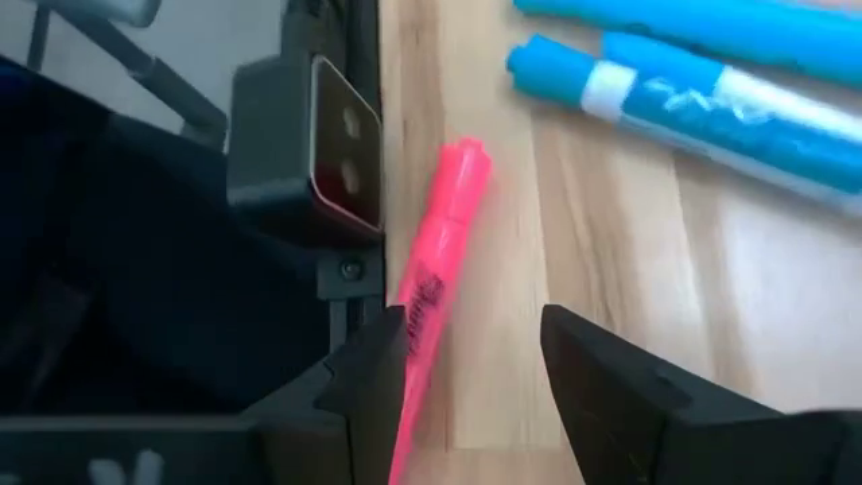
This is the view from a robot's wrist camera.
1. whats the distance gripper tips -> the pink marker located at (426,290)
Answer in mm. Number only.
26
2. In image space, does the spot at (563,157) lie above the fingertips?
yes
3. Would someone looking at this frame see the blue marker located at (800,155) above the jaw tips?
yes
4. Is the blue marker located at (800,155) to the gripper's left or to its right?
right
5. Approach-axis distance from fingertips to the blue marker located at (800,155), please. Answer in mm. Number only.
23
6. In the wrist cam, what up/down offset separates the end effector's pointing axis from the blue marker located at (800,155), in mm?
up: 37
